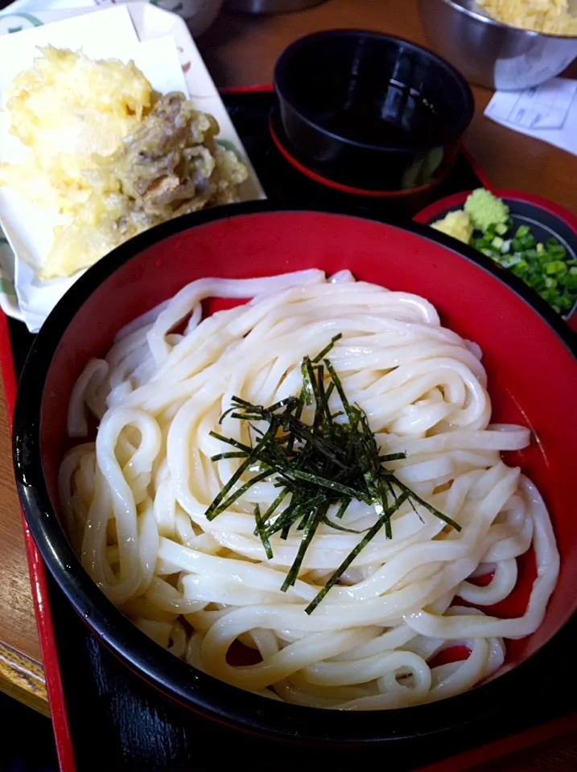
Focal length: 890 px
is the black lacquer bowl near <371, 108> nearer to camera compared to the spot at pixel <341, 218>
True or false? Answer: False.
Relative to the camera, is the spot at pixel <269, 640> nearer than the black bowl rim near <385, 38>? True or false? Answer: True.
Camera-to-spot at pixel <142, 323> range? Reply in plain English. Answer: From the viewpoint of this photo, the spot at pixel <142, 323> is 0.355 metres away.
